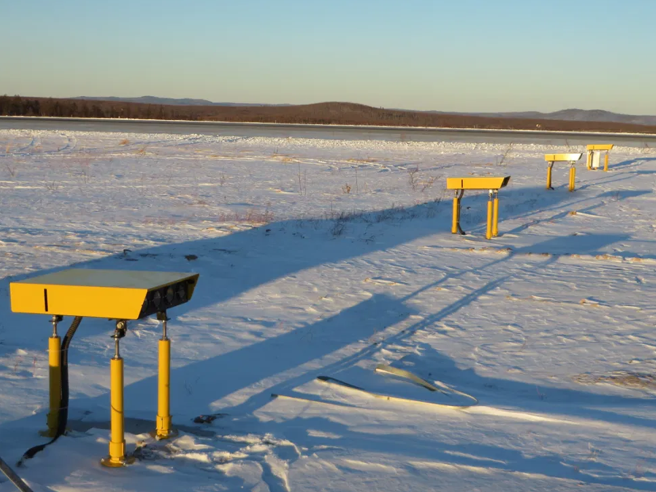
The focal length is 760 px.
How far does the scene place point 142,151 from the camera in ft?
89.9

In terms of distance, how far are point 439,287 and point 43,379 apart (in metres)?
5.05

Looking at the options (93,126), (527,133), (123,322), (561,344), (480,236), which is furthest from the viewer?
(527,133)

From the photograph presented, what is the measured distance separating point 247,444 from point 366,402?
1.15 m

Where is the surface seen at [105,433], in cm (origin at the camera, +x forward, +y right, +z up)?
(481, -142, -119)

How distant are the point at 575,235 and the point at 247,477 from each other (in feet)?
34.7

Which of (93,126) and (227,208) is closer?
(227,208)

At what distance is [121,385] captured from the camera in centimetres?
435

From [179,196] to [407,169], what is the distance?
9.81 m

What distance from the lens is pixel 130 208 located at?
48.1ft

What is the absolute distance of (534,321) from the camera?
317 inches

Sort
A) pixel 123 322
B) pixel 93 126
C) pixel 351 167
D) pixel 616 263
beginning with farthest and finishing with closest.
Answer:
1. pixel 93 126
2. pixel 351 167
3. pixel 616 263
4. pixel 123 322

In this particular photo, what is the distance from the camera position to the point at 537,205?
1721cm

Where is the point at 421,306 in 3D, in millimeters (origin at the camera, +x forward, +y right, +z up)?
(8545, 1052, -685)

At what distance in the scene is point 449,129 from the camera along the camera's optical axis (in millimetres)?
55927

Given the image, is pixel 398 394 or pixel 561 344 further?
pixel 561 344

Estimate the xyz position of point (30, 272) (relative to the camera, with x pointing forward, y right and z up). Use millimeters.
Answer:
(9207, -3620, -318)

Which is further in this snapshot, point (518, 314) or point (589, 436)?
point (518, 314)

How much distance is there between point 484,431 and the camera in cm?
503

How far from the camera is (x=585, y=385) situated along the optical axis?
247 inches

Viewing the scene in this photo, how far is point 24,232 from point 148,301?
8358 millimetres

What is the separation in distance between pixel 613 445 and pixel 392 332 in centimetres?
311

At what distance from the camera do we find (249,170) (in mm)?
22463
